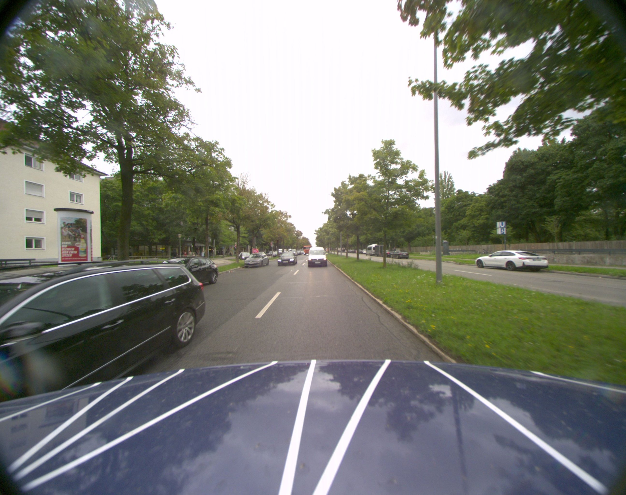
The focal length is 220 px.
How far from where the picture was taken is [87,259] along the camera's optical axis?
1325cm

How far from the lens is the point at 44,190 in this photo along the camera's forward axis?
2436 cm

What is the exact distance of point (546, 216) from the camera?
35.5 m

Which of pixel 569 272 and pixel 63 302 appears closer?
pixel 63 302

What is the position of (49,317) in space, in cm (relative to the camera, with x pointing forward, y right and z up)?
(270, -324, -82)

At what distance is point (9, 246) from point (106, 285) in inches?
1300

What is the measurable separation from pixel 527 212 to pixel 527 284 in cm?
3847

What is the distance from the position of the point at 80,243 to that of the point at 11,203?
18640 millimetres

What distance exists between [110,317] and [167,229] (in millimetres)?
44214

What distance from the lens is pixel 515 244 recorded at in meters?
37.2

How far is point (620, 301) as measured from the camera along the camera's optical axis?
6497 mm

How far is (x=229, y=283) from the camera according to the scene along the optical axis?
40.2 feet

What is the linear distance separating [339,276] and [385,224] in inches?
157

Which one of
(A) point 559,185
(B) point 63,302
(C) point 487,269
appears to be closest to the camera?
(B) point 63,302

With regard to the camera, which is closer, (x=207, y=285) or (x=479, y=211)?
(x=207, y=285)

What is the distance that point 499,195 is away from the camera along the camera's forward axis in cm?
4242

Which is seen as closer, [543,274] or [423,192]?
[423,192]

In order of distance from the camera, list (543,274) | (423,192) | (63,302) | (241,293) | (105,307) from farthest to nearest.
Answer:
(543,274)
(423,192)
(241,293)
(105,307)
(63,302)

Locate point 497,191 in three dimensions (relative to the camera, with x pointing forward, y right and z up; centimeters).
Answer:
(3971, 3313, 1048)

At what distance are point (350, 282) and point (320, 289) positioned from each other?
189cm

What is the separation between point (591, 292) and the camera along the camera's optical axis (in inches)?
312

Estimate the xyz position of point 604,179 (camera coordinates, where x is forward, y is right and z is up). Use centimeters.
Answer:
(2467, 3256, 789)

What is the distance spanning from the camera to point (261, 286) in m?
10.4
